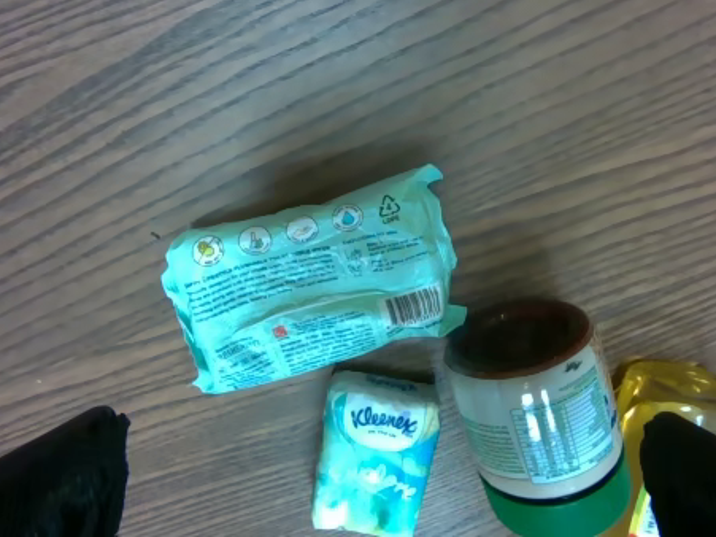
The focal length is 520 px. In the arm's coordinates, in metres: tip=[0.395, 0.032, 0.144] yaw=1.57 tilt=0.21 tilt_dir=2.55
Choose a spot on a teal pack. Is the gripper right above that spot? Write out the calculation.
Teal pack: at (310, 297)
Spot straight below the gripper: (363, 255)
Gap right in the picture ≈ -0.023 m
Gap up in the picture ≈ -0.018 m
Picture right, in the arm's axes = (cos(yaw), sin(yaw)) = (cos(1.57), sin(1.57)) = (0.001, 1.000)
Picture up, in the arm's axes = (-sin(yaw), cos(yaw)) = (-1.000, 0.001)
Move = gap right · picture right + gap up · picture up = -0.023 · (0.001, 1.000) + (-0.018) · (-1.000, 0.001) = (0.018, -0.023) m
Target = tip + move = (0.395, 0.032) + (0.018, -0.023) = (0.413, 0.009) m
Length of the move = √(0.018² + (-0.023)²) = 0.029 m
Lined up (within 0.02 m)? 0.029 ≥ 0.02, so no
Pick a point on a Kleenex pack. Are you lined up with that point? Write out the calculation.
Kleenex pack: at (378, 448)
Spot straight below the gripper: (363, 255)
Gap right in the picture ≈ 0.004 m
Gap up in the picture ≈ -0.089 m
Picture right, in the arm's axes = (cos(yaw), sin(yaw)) = (cos(1.57), sin(1.57)) = (0.001, 1.000)
Picture up, in the arm's axes = (-sin(yaw), cos(yaw)) = (-1.000, 0.001)
Move = gap right · picture right + gap up · picture up = 0.004 · (0.001, 1.000) + (-0.089) · (-1.000, 0.001) = (0.089, 0.004) m
Target = tip + move = (0.395, 0.032) + (0.089, 0.004) = (0.484, 0.036) m
Length of the move = √(0.089² + 0.004²) = 0.089 m
Lined up (within 0.02 m)? 0.089 ≥ 0.02, so no
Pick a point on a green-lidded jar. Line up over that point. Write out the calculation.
Green-lidded jar: at (532, 418)
Spot straight below the gripper: (363, 255)
Gap right in the picture ≈ 0.060 m
Gap up in the picture ≈ -0.054 m
Picture right, in the arm's axes = (cos(yaw), sin(yaw)) = (cos(1.57), sin(1.57)) = (0.001, 1.000)
Picture up, in the arm's axes = (-sin(yaw), cos(yaw)) = (-1.000, 0.001)
Move = gap right · picture right + gap up · picture up = 0.060 · (0.001, 1.000) + (-0.054) · (-1.000, 0.001) = (0.054, 0.060) m
Target = tip + move = (0.395, 0.032) + (0.054, 0.060) = (0.449, 0.092) m
Length of the move = √(0.054² + 0.060²) = 0.081 m
Lined up before moving (within 0.02 m)? 0.081 ≥ 0.02, so no
